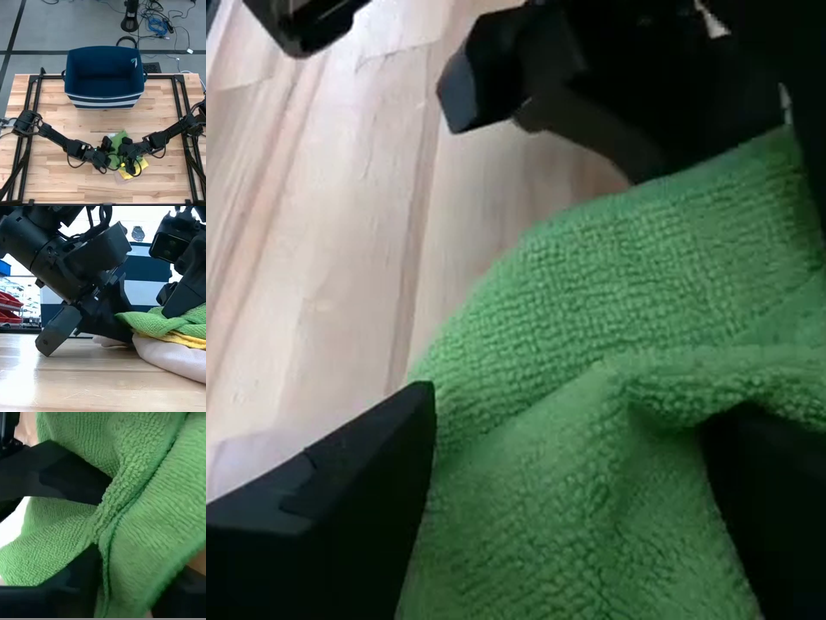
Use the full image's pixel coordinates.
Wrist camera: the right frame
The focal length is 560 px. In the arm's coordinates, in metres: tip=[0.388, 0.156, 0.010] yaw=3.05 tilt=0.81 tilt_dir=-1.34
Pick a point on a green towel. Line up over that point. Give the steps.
Green towel: pixel (605, 345)
Where the gripper would land: (572, 406)
Offset right in the picture: about 0.008 m
Offset up in the picture: about 0.012 m
Picture right, in the arm's axes = (cos(yaw), sin(yaw)) = (cos(3.05), sin(3.05)) = (-0.996, 0.091)
Picture up, in the arm's axes = (-sin(yaw), cos(yaw)) = (-0.091, -0.996)
Move = offset right * picture right + offset up * picture up = 0.008 * (-0.996, 0.091) + 0.012 * (-0.091, -0.996) = (-0.009, -0.011) m
Goal = tip + move = (0.388, 0.156) + (-0.009, -0.011) = (0.379, 0.145) m
Distance to move = sqrt((-0.009)^2 + (-0.011)^2) = 0.014 m
Lined up already (within 0.02 m)? 0.014 < 0.02, so yes
